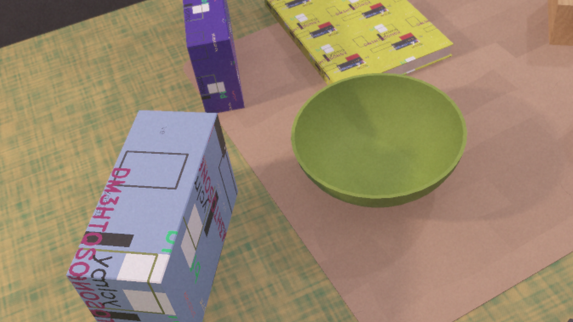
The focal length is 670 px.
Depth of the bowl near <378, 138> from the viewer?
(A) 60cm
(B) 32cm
A
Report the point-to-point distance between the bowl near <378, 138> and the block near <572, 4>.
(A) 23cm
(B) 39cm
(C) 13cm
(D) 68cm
A
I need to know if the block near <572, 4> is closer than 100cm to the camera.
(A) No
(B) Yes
B
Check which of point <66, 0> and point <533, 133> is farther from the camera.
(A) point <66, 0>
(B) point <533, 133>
A
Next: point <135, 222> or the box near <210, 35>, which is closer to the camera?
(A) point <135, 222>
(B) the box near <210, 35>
A
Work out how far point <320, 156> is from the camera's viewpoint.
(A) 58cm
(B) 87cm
A
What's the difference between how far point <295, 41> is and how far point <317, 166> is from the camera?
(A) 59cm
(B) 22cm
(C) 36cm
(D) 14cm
D
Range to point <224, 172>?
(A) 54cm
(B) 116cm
A
